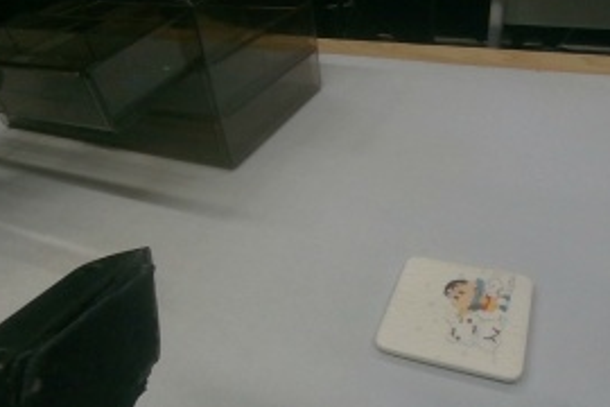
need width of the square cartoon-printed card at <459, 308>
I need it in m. 0.057 m
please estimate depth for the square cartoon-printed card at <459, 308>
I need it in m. 0.211 m
